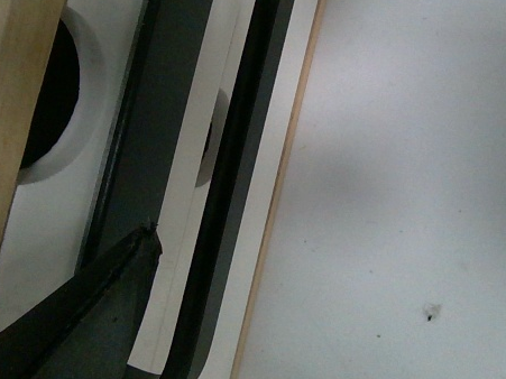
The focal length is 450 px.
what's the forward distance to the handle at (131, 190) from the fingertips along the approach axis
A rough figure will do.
About 1 inch along the axis.
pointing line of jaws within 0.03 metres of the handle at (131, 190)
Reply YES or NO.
NO
